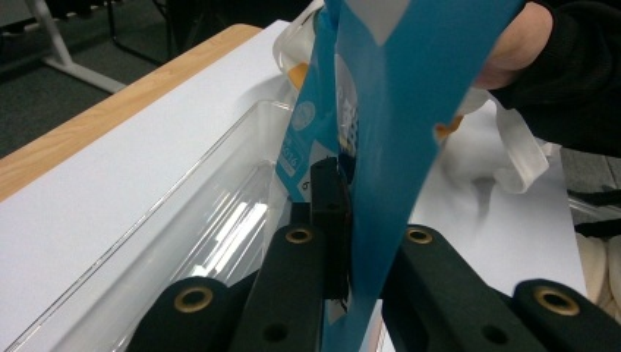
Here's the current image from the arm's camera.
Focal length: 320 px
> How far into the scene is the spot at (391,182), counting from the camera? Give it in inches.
2.4 in
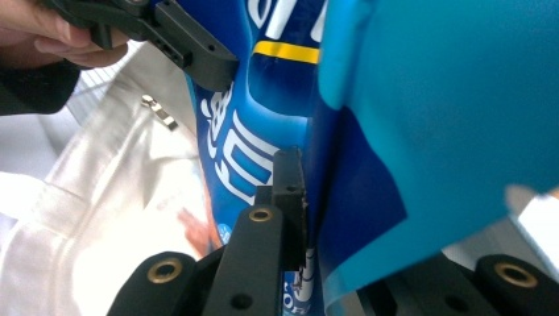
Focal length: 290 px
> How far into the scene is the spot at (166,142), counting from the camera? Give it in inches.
9.8 in
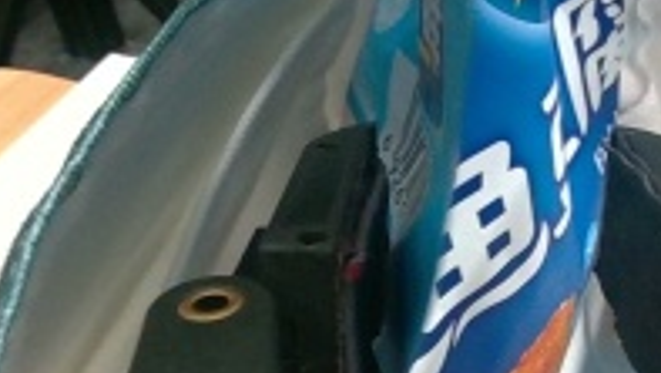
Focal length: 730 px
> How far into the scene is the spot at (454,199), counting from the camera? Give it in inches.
3.0 in
